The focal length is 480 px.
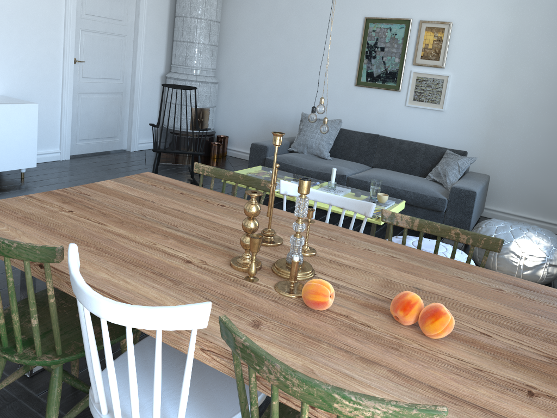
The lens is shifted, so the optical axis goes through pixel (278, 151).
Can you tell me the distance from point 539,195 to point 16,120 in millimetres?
5165

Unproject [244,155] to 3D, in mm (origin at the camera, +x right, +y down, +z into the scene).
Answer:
(-476, 49, 6713)

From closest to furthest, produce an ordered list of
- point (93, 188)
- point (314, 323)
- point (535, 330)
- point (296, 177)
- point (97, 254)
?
point (314, 323)
point (535, 330)
point (97, 254)
point (93, 188)
point (296, 177)

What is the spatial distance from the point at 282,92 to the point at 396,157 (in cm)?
188

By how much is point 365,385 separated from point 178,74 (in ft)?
18.9

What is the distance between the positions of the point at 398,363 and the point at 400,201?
11772 mm

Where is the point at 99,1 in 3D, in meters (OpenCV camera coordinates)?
(-2.09, -1.74, 5.58)

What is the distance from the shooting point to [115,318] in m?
1.03

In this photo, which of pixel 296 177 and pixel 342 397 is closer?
pixel 342 397

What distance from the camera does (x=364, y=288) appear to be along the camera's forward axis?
1479 mm

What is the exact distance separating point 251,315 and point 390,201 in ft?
36.7

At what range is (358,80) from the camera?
19.0 ft

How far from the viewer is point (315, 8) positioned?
5.99 meters

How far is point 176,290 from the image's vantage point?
4.31ft

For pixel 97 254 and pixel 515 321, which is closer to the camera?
pixel 515 321

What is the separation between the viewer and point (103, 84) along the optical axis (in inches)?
230

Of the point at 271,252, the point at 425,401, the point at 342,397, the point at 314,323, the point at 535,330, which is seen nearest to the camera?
the point at 342,397

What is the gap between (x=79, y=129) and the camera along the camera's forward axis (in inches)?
224

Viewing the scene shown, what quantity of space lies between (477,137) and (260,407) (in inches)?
163

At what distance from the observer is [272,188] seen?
1.72 m

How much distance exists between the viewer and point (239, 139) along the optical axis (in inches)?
266

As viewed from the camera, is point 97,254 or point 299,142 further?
point 299,142

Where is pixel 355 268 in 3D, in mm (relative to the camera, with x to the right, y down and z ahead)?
(260, 394, 1619)
